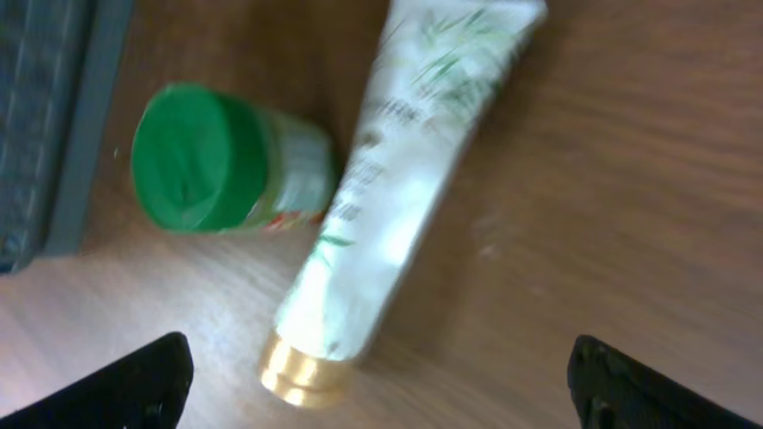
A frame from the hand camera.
Prompt: Splitting the image down the middle and listing items per half, on which half's list, right or left, does the green-lidded jar not appear?
Response: right

Prompt: Shifting the gripper to the camera's right: is that moving closer to the green lid?
Response: no

Prompt: Would nudging the green lid a little to the right in the camera's view make the gap between the green lid and the gripper larger or smaller?
Response: smaller

